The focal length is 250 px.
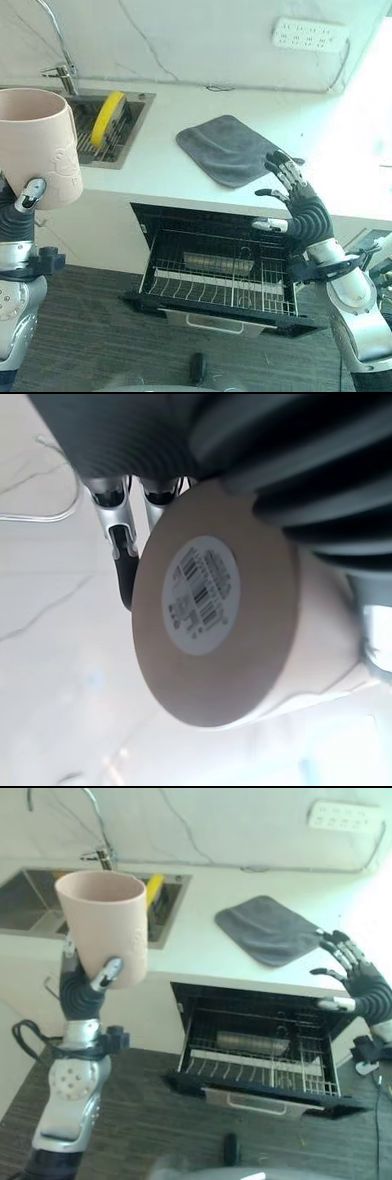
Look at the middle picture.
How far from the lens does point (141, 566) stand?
0.11 m

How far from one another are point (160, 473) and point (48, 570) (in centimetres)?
76.6

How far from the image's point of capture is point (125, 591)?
13.7 centimetres

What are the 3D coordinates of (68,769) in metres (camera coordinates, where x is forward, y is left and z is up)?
(0.648, 0.334, -0.472)

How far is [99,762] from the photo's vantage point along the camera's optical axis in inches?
26.90

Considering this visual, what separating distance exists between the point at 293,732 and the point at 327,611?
1.20 metres

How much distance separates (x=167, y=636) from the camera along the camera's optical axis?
0.10 metres

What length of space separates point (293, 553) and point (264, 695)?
0.126ft

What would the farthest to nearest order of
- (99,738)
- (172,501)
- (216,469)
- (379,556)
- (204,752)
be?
(204,752) > (99,738) > (172,501) > (216,469) > (379,556)

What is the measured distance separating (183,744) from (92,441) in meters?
0.91

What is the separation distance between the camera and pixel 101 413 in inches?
2.60

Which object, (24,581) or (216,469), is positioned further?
(24,581)

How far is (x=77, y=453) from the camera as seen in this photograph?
0.08 meters

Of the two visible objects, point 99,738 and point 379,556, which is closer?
point 379,556

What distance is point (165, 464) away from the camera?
0.08m

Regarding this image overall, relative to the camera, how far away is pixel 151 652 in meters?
0.10

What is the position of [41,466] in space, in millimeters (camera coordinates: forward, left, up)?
(791, 462, 365)

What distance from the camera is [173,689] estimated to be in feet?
0.30

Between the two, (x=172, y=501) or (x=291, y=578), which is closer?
(x=291, y=578)

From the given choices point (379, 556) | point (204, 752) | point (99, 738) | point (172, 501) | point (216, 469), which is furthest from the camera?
point (204, 752)

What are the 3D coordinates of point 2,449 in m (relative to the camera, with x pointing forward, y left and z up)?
(0.750, 0.548, 0.395)

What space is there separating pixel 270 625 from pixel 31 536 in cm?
83.8

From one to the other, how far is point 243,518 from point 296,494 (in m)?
0.02
